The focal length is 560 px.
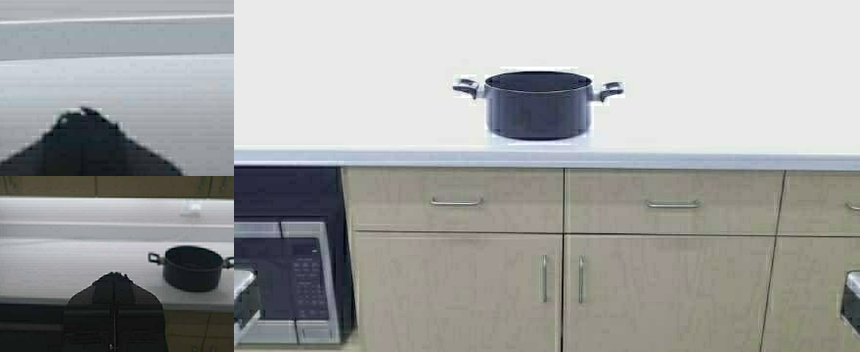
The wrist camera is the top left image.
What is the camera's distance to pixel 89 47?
3.999ft

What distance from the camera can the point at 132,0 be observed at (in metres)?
1.184

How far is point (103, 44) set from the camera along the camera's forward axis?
121.7cm

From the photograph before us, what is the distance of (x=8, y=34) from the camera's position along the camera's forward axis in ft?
3.955

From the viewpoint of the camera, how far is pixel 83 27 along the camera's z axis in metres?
1.200

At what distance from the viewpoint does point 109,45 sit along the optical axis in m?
1.218

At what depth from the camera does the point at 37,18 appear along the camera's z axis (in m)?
1.193

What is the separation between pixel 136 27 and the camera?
120.6 centimetres

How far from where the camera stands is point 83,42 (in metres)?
1.214
